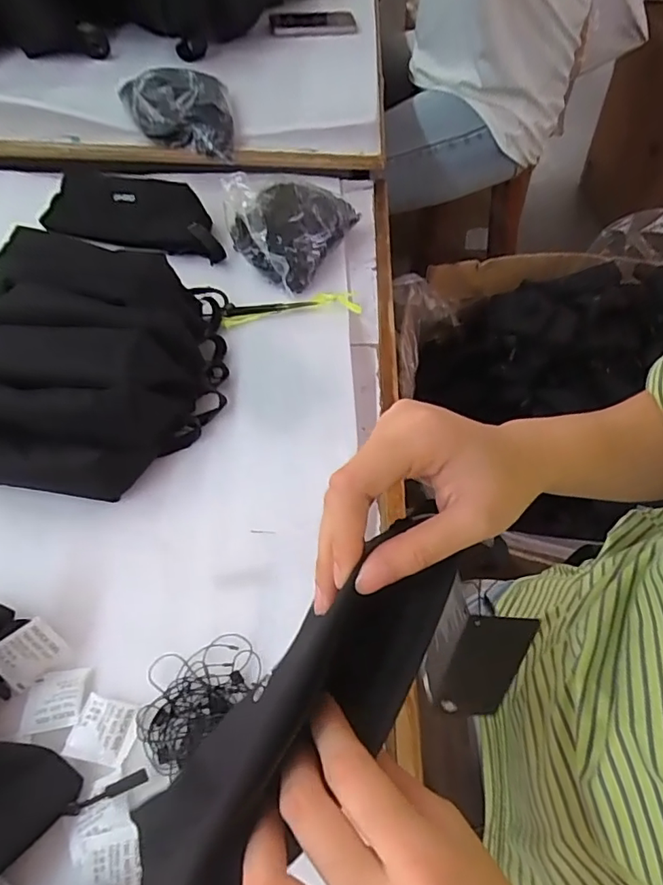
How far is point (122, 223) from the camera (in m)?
0.615
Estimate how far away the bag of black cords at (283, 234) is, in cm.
63.0
